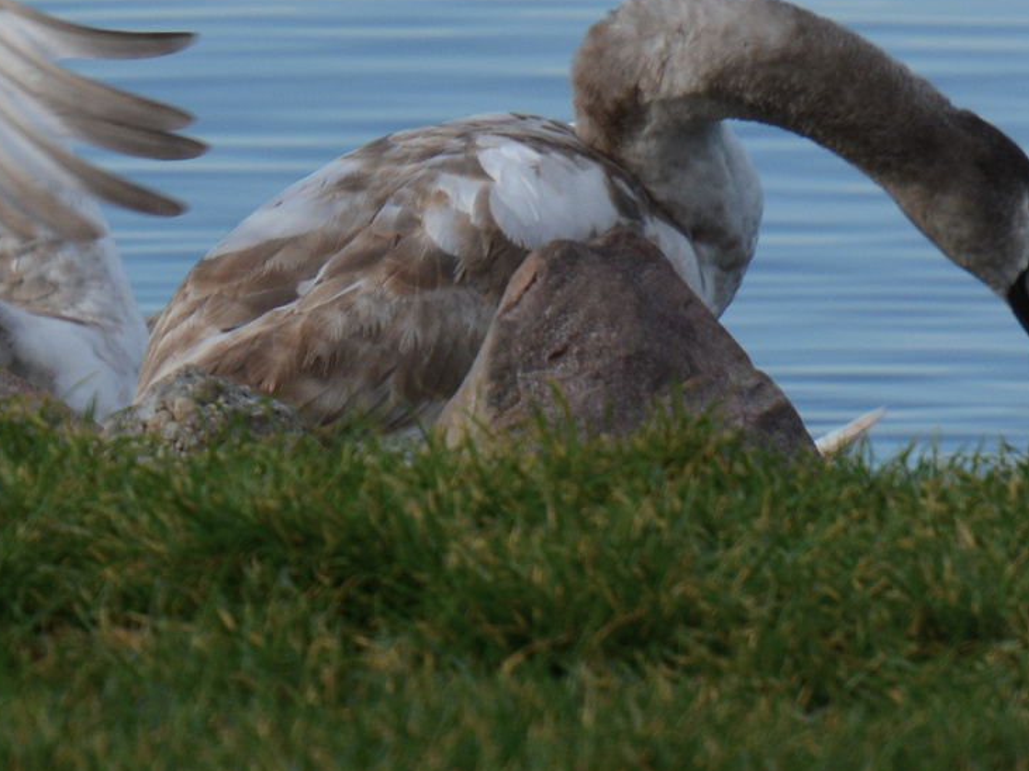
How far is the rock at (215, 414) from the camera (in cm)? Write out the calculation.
Edge pixels: (102, 435), (287, 405)
True span ~ 25.7 cm
Apparent span = sqrt((287 - 102)**2 + (435 - 405)**2) = 187 px
Focal length ~ 8530 px
Distance = focal length * true span / apparent span = 8530 * 25.7 / 187 = 1172.3 cm
